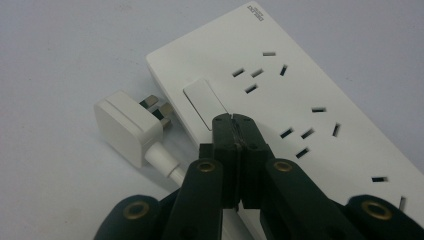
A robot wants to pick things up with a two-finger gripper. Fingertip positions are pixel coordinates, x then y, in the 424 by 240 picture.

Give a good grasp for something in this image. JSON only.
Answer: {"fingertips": [[120, 180], [177, 115]]}

